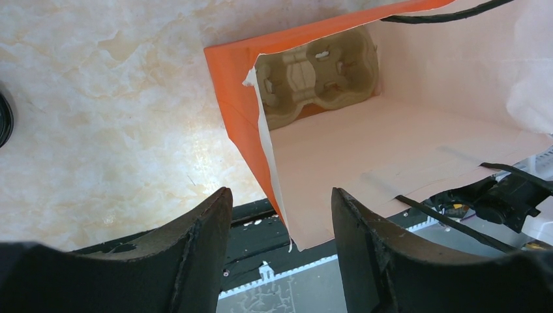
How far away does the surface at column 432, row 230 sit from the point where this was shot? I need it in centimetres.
59.0 cm, roughly.

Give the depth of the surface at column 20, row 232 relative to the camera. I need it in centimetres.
The depth is 35.1 cm.

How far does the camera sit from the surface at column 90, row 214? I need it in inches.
It's roughly 14.6 in from the lens.

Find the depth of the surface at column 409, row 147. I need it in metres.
I'd estimate 0.285 m.

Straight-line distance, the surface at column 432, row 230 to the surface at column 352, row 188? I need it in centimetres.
Around 44.9 cm, point to point.

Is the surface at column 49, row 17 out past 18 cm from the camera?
Yep.

